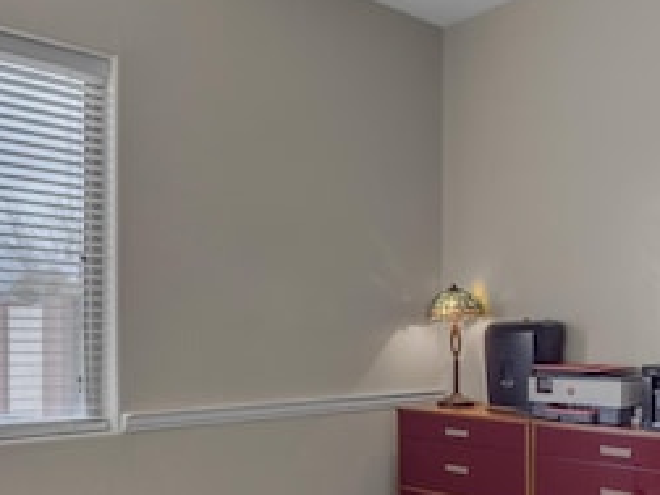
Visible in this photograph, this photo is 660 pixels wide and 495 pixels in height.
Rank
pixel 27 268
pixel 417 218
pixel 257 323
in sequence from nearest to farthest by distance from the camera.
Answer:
pixel 27 268 → pixel 257 323 → pixel 417 218

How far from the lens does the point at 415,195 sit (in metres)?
4.01

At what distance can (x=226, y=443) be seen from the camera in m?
3.18

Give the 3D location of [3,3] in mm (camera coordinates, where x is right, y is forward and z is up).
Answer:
(-1082, 2826, 803)

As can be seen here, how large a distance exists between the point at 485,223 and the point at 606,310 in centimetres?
80

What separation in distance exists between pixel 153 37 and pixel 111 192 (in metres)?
0.63

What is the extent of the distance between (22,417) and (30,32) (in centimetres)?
133

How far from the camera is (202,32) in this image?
3.31m

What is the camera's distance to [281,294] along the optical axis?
344 cm

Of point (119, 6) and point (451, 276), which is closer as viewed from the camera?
point (119, 6)

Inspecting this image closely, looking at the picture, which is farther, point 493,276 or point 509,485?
point 493,276

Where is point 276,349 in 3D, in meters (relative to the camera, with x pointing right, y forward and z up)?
(-0.22, 3.40, -0.45)

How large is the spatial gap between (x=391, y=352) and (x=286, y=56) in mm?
1465

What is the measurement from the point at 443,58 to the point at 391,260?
3.75 ft

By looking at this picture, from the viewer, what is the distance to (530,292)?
3.68 meters

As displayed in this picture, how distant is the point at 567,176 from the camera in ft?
11.7

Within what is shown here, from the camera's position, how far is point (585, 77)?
139 inches

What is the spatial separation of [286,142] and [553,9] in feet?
4.60

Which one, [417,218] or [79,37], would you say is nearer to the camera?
[79,37]

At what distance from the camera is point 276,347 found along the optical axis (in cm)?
340

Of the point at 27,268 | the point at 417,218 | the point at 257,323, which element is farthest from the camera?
the point at 417,218

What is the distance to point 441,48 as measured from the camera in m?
4.21

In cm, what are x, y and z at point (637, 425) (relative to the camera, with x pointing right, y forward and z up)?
(119, 288, -69)
